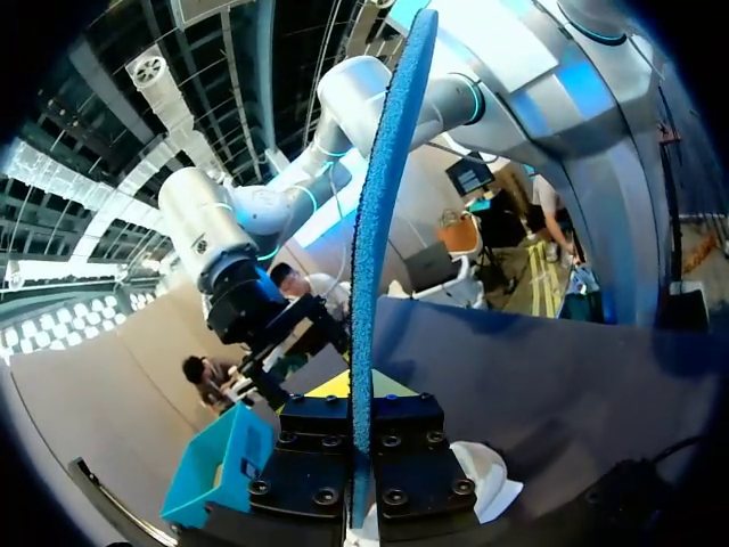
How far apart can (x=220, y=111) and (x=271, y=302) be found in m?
5.82

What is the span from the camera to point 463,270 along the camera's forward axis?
148.8cm

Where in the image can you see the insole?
(382, 228)

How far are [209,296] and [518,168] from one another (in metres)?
3.04

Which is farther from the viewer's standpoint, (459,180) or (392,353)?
(459,180)

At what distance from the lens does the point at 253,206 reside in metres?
0.34

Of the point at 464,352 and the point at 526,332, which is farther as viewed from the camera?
the point at 464,352

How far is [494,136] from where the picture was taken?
396mm

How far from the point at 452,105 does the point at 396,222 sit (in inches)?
72.96

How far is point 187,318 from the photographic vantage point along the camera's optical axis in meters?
2.13

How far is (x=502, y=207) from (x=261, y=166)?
606.7cm

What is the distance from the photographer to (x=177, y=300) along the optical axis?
2.09 meters

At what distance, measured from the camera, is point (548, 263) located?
1.53 meters

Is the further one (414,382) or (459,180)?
(459,180)

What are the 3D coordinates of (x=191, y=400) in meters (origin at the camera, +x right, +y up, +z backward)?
(-1.714, -1.219, -1.740)

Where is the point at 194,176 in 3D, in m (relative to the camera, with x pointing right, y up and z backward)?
(-0.238, 0.146, -0.256)

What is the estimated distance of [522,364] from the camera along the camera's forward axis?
0.32 meters

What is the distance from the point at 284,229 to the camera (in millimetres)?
387
